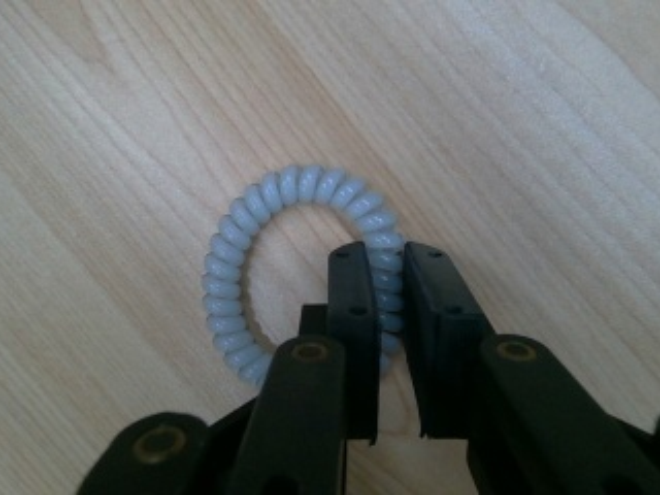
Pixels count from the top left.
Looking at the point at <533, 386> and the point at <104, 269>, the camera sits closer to the point at <533, 386>.
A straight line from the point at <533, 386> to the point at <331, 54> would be 8.5 cm long.
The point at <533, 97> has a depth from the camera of 10.3 cm.
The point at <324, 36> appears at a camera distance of 10.7 cm.
